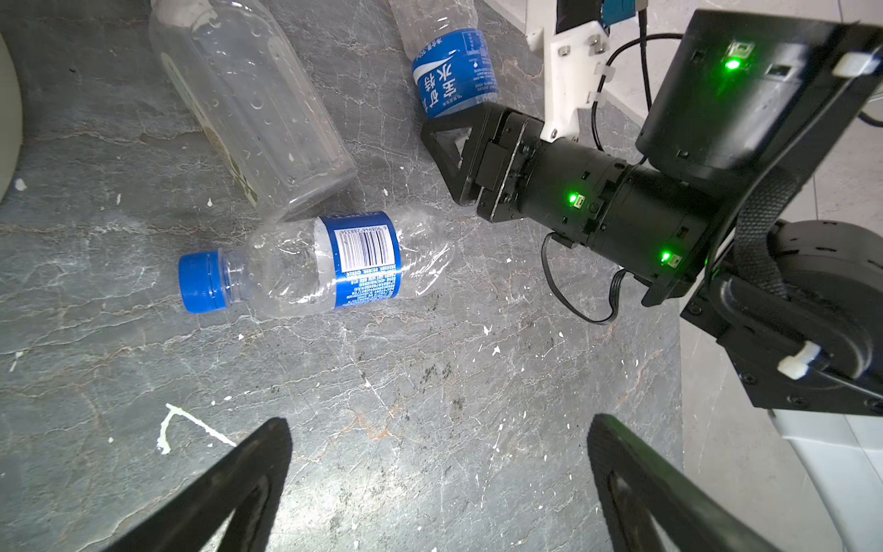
If the gripper shifted slightly right, as seen from its camera, would its distance to the blue-capped bottle at pixel x=311, y=263 become larger or smaller?
A: larger
B: smaller
A
On the horizontal interval spanning the centers of the blue-capped bottle at pixel x=311, y=263 and the blue label at pixel x=454, y=72, which end, right or left, is the blue-capped bottle at pixel x=311, y=263 at?
A: left
B: right
A
For a loop over y counting down from height-1 in top-left-origin pixel coordinates, which is reached first, the blue-capped bottle at pixel x=311, y=263 or the blue label at pixel x=454, y=72?
A: the blue-capped bottle
B: the blue label
A
